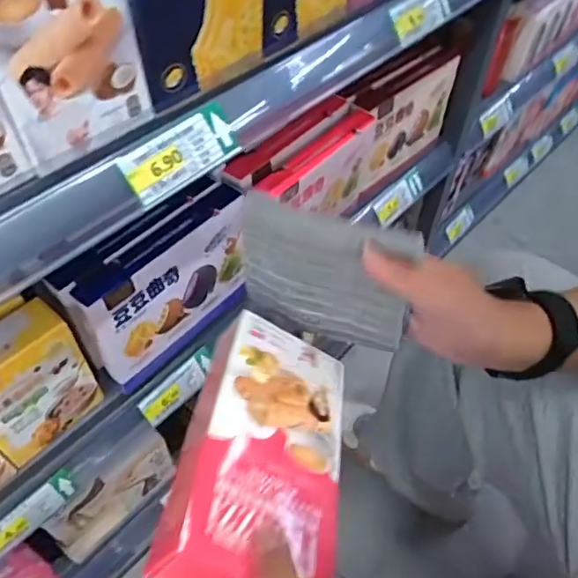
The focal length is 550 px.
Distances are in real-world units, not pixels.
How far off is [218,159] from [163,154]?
0.148ft

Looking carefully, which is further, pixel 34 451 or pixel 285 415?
pixel 34 451

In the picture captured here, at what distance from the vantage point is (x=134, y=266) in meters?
0.480

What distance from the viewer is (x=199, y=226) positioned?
503mm

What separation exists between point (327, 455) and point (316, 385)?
0.054 meters

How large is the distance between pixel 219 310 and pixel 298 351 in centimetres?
20.3

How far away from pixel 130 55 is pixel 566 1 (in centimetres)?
85.4

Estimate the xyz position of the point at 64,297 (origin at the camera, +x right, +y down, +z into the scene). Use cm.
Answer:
(-18.7, 0.7, 45.9)

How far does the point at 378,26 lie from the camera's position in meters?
0.515

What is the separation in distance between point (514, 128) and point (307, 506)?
3.387ft

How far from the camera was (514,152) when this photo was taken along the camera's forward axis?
1.224m

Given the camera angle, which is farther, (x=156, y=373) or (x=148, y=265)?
(x=156, y=373)

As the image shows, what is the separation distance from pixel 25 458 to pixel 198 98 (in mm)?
358

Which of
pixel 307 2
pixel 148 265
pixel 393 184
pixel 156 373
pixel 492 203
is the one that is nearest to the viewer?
pixel 307 2

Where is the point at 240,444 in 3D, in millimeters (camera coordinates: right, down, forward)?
(-29, 91, 320)

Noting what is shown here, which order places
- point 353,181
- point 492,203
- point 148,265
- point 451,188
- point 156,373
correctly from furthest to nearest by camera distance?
point 492,203 > point 451,188 > point 353,181 > point 156,373 > point 148,265

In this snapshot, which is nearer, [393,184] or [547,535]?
[547,535]

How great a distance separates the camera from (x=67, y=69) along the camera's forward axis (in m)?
0.319

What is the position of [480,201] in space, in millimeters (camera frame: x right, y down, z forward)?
(422, -193, 1208)

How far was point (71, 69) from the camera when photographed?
12.66 inches

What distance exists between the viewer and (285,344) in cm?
40.0

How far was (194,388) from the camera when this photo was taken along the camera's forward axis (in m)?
0.594

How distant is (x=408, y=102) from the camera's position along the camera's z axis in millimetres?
670
